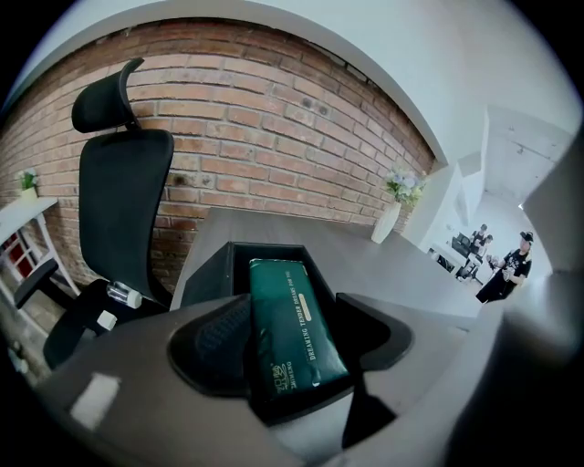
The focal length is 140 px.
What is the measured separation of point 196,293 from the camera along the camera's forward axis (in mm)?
150

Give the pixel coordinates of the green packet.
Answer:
[290, 324]

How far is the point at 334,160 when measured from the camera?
52.0cm

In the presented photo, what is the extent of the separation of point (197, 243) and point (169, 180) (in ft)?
0.961

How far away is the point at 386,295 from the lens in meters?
0.302

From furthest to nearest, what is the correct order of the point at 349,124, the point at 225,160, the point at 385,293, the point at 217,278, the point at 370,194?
1. the point at 370,194
2. the point at 349,124
3. the point at 225,160
4. the point at 385,293
5. the point at 217,278

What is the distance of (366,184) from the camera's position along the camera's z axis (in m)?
0.636

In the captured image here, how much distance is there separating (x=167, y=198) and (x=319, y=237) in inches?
22.36

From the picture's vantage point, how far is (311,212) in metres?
0.616

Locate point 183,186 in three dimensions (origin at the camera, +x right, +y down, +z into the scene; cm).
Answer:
(-37.5, -15.3, 38.8)

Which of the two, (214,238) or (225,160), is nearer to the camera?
(214,238)

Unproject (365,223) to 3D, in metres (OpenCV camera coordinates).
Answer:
(0.439, -0.048, 0.784)

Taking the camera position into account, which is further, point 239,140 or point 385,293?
point 239,140

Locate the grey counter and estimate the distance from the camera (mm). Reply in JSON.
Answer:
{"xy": [383, 264], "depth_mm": 438}

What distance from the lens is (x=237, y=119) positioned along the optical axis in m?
0.345

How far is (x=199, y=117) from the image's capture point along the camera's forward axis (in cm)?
30.0

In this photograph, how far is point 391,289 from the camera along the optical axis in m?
0.329

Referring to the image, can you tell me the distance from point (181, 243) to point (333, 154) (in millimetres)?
728

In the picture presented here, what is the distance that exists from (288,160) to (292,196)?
0.458 ft

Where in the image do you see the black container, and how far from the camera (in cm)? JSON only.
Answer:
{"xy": [214, 270], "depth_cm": 15.9}
